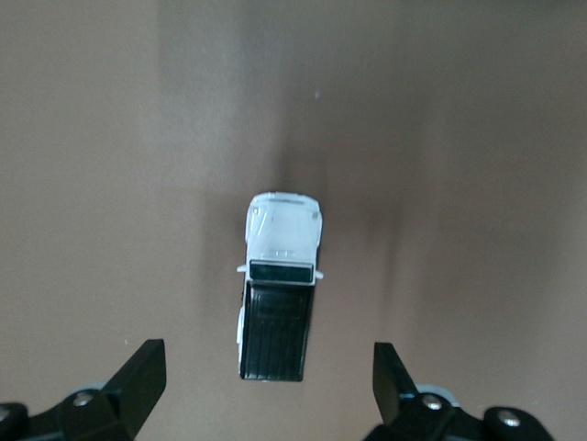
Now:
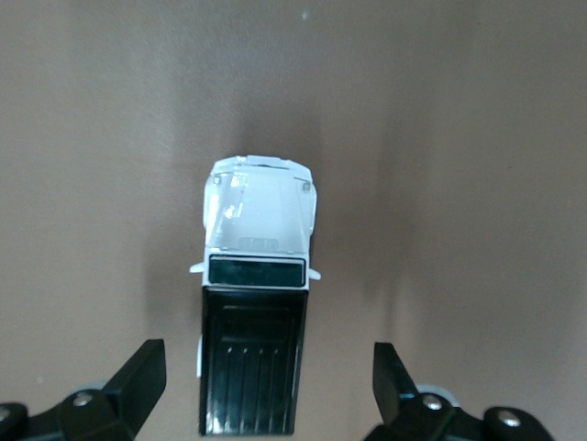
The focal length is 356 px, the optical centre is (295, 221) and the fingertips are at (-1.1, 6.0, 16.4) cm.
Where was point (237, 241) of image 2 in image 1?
[267, 251]
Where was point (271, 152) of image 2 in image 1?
[292, 187]
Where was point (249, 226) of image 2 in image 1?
[275, 242]
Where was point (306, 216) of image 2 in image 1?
[314, 235]
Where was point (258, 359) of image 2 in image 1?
[280, 330]
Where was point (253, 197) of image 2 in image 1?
[279, 223]
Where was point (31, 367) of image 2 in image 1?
[119, 333]
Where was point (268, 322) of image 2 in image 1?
[290, 305]
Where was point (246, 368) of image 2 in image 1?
[272, 336]
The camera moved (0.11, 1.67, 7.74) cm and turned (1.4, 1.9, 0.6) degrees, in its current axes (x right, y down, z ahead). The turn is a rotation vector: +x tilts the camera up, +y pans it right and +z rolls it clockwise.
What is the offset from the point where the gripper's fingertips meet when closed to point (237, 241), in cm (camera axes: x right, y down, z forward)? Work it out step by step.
Match in image 1: (267, 251)
Lens distortion: small
Corrected for the turn = (267, 251) rotated by (-1.4, -1.9, -0.6) degrees = (255, 260)
Parallax in y = 260 - 241 = 19 px
Pixels from centre = 260 - 221 = 39 px
Depth = (focal length × move down - pixels from centre × move ahead) / parallax = (356 × 1.67 - 39 × 7.74) / 19 = (594.52 - 301.86) / 19 = 292.66 / 19 = 15.4 cm
Right of the camera = (x - centre x) × depth / focal length = (237 - 295) × 15.4 / 356 = -2.5 cm
Down from the camera = (y - centre y) × depth / focal length = (241 - 221) × 15.4 / 356 = 0.9 cm
Offset = (right, down, depth) - fingertips = (-2.5, 0.9, 15.4) - (-1.1, 6.0, 16.4) = (-1.4, -5.1, -1.0) cm
Would closing now pinch that exact spot? no
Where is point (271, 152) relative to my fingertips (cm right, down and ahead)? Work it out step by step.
Match in image 1: (292, 187)
Lens distortion: small
Corrected for the turn = (292, 187) rotated by (-1.4, -1.9, -0.6) degrees = (280, 196)
Parallax in y = 196 - 152 = 44 px
Pixels from centre = 196 - 221 = -25 px
Depth = (focal length × move down - pixels from centre × move ahead) / parallax = (356 × 1.67 - (-25) × 7.74) / 44 = (594.52 - (-193.5)) / 44 = 788.02 / 44 = 17.9 cm
Right of the camera = (x - centre x) × depth / focal length = (271 - 295) × 17.9 / 356 = -1.2 cm
Down from the camera = (y - centre y) × depth / focal length = (152 - 221) × 17.9 / 356 = -3.5 cm
Offset = (right, down, depth) - fingertips = (-1.2, -3.5, 17.9) - (-1.1, 6.0, 16.4) = (-0.1, -9.5, 1.5) cm
Would closing now pinch that exact spot? no
